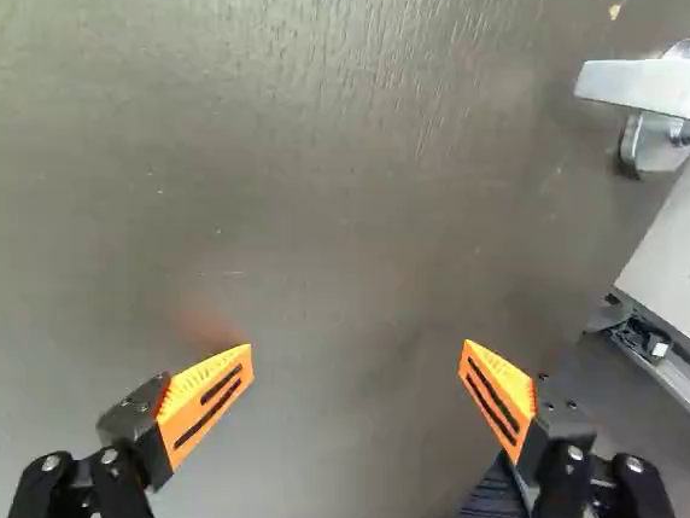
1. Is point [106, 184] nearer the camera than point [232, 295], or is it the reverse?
Should be point [106, 184].
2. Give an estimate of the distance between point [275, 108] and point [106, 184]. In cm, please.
roughly 7.8 cm
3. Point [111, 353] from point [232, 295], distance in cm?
approx 7.1 cm
